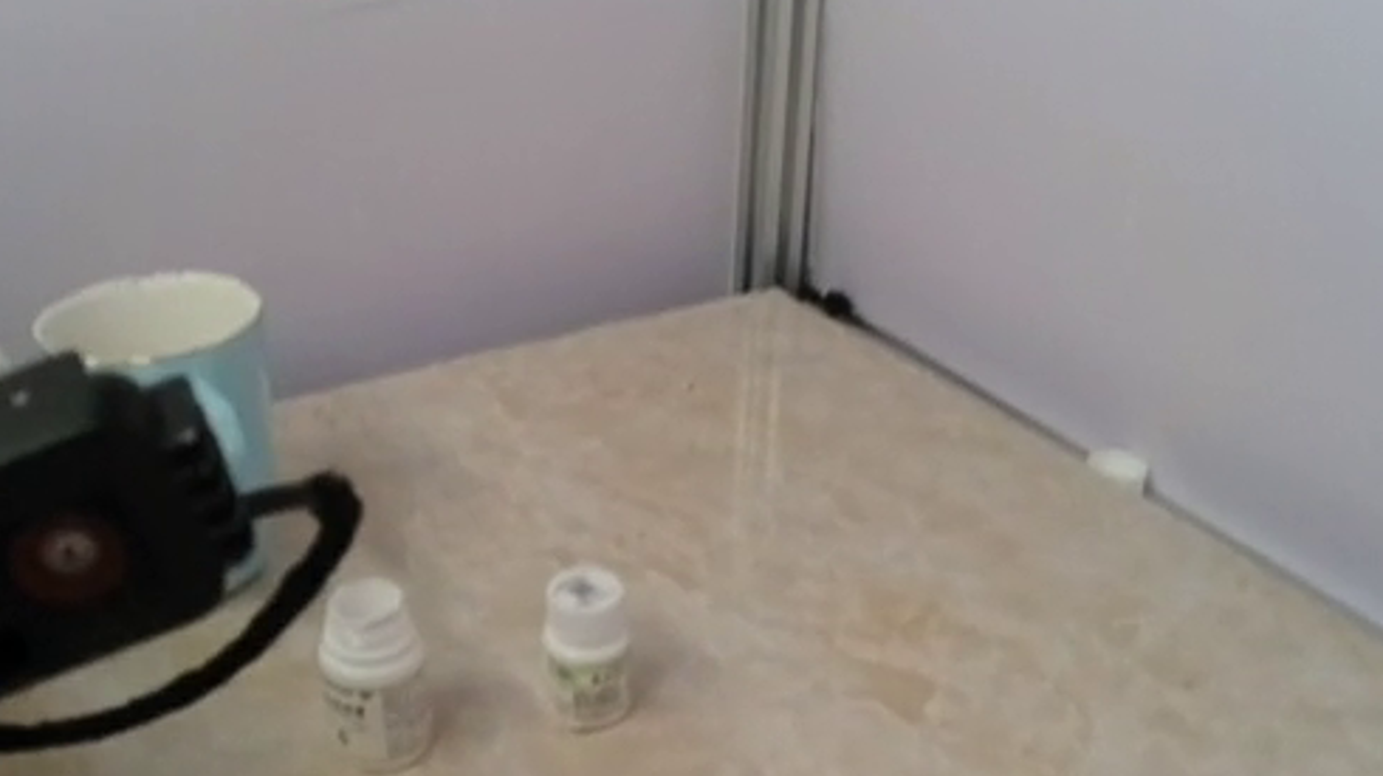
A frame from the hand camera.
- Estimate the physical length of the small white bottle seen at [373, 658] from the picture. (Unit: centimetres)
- 6.2 cm
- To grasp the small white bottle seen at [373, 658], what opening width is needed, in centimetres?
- 3.0 cm
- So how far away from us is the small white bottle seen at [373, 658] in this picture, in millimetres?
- 444 mm
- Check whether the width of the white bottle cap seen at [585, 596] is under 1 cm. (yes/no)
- no
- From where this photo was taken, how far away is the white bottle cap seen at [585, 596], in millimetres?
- 469 mm
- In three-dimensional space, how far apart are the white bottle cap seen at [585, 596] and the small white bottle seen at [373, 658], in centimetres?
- 7.2 cm
